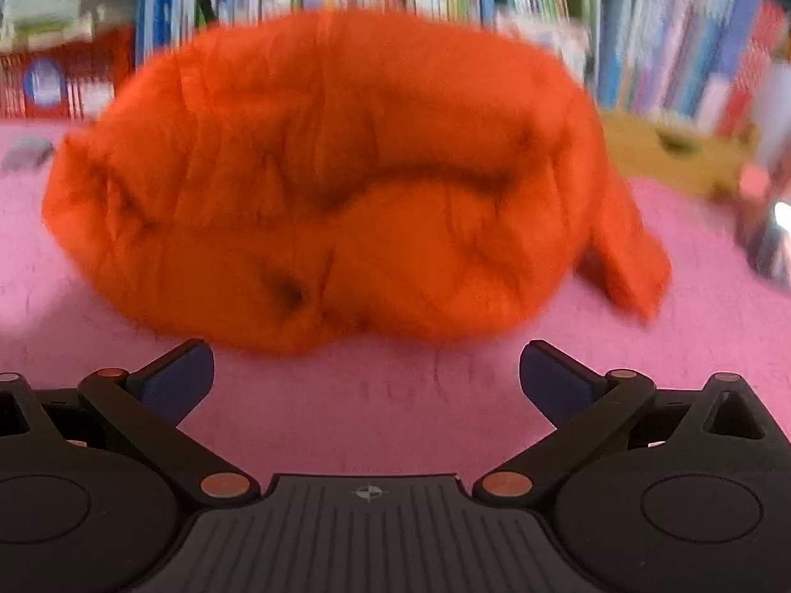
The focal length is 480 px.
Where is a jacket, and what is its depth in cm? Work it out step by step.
Location: (332, 187)
Edge pixels: (339, 8), (363, 335)
Span in pixels = sqrt((363 - 339)**2 + (335 - 8)**2) = 328 px
Actual span ~ 18.8 cm
Distance = focal length * actual span / span in pixels = 480 * 18.8 / 328 = 27.5 cm
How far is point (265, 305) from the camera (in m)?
0.258
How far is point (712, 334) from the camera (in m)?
0.290
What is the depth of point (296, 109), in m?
0.291
